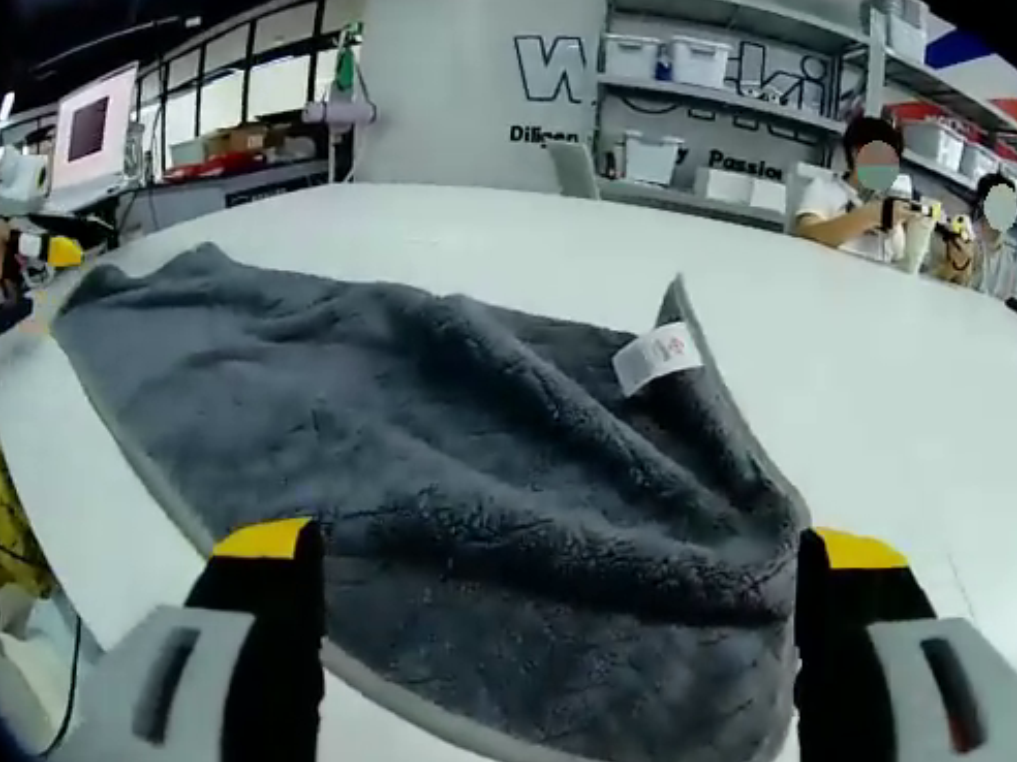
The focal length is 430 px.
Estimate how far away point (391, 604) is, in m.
0.124
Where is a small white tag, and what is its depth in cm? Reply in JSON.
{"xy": [668, 350], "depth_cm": 22.7}
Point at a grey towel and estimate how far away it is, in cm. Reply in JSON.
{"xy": [563, 556], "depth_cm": 13.7}
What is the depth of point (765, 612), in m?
0.125
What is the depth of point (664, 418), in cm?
22.5
